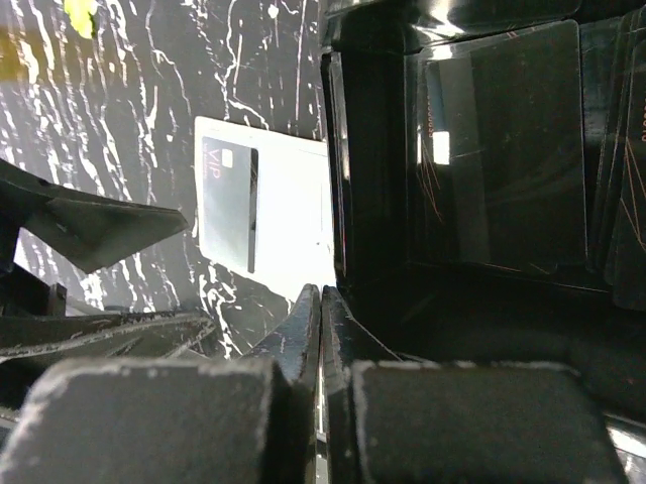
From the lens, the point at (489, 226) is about 164 millimeters away.
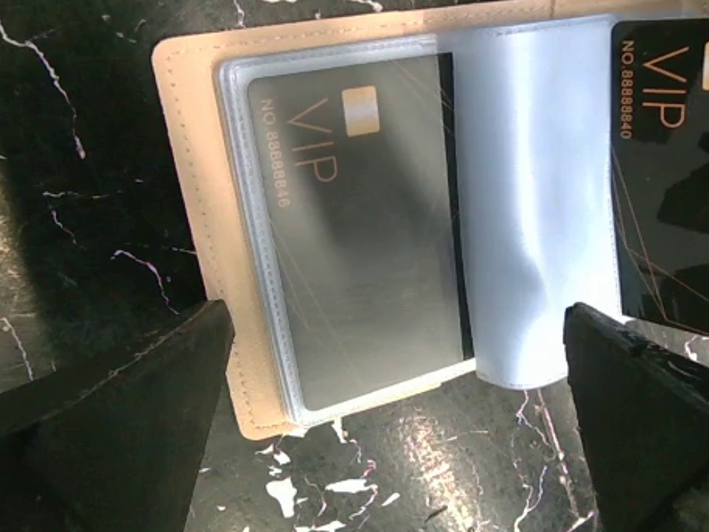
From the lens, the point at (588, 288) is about 166 millimeters away.
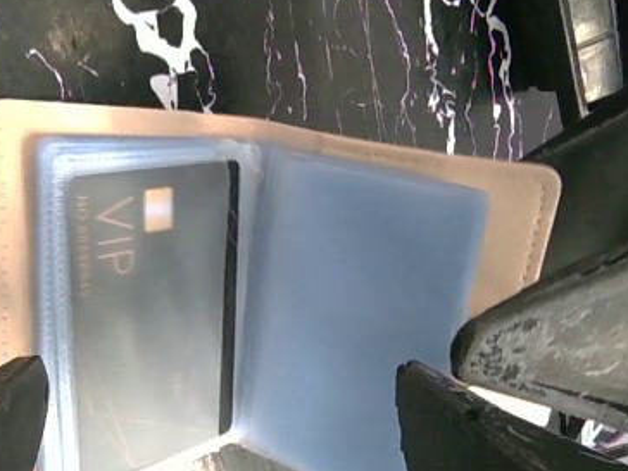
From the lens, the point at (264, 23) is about 207 millimeters away.
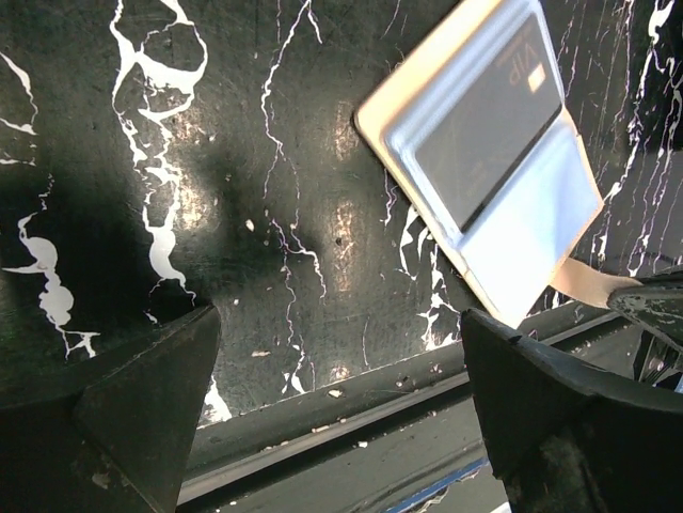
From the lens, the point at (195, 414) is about 126 millimeters away.
